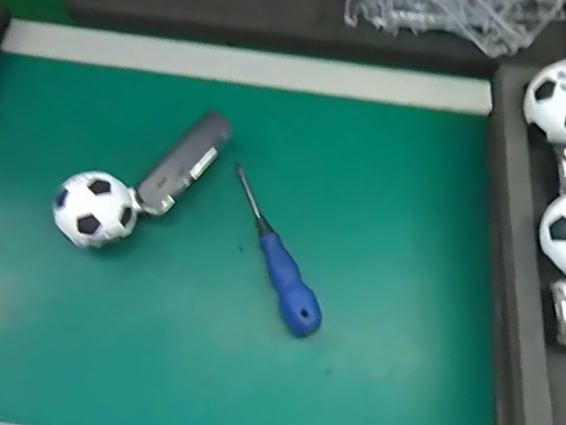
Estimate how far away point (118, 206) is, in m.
0.435
